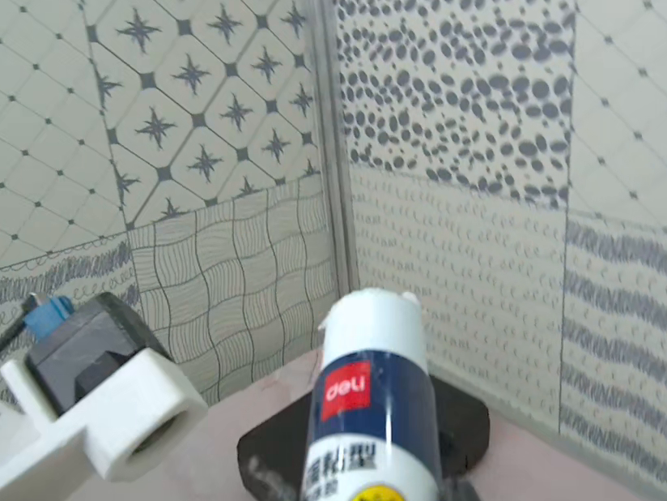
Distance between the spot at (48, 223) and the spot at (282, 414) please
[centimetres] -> Straight line: 34.0 cm.
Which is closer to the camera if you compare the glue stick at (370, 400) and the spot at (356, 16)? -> Pretty sure it's the glue stick at (370, 400).
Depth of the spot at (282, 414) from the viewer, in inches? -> Roughly 25.9 in.
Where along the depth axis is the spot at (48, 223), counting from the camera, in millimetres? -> Approximately 649 mm.
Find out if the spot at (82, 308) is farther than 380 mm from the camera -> No
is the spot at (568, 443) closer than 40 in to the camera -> Yes
